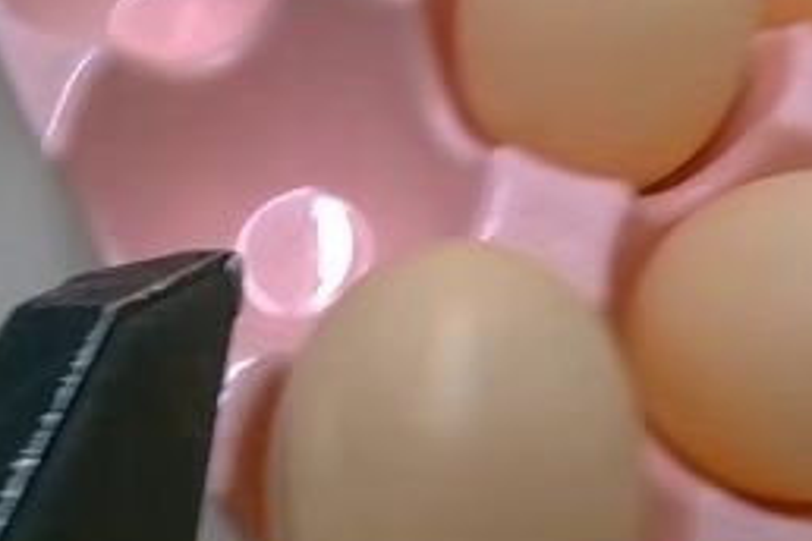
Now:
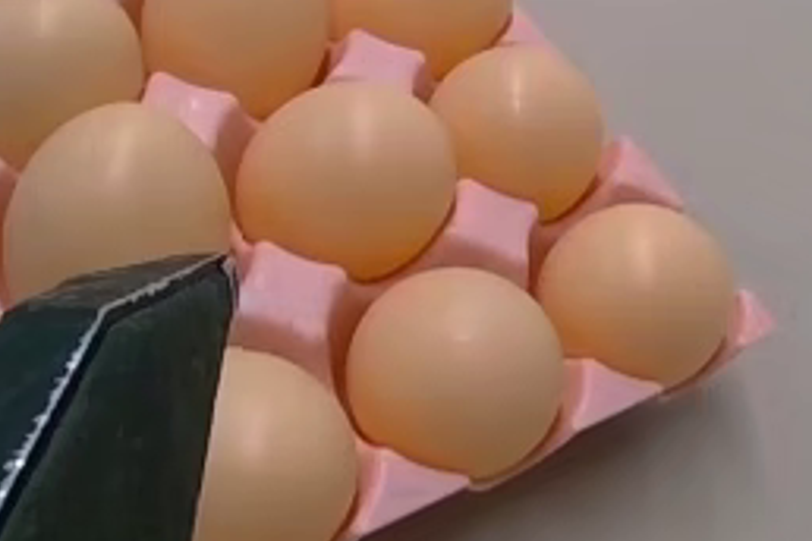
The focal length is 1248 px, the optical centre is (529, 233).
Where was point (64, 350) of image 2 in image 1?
on the gripper
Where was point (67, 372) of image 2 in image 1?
on the gripper
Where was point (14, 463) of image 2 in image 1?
on the gripper
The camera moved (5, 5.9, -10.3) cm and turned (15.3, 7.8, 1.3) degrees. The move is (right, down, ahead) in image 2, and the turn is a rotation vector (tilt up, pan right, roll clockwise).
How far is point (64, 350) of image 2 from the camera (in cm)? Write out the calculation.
Match in image 1: it moves with the camera, so can't triangulate
Depth ≈ 7.1 cm
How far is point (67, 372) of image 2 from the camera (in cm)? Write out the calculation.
Match in image 1: it moves with the camera, so can't triangulate
Depth ≈ 6.9 cm
